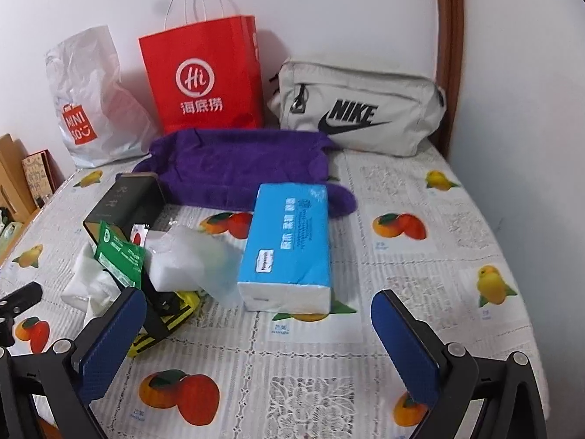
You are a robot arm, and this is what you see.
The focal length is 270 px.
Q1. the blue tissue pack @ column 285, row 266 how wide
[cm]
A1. That'd be about 8.5 centimetres.

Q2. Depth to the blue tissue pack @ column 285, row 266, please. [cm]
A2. That's 24.8 centimetres.

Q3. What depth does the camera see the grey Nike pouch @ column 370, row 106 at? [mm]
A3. Maybe 455 millimetres.

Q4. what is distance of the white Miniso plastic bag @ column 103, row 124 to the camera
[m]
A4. It's about 0.489 metres away.

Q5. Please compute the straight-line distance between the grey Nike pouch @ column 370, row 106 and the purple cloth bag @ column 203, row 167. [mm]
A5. 345 millimetres or so.

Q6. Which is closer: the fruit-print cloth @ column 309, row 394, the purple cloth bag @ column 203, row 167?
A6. The nearer one is the fruit-print cloth.

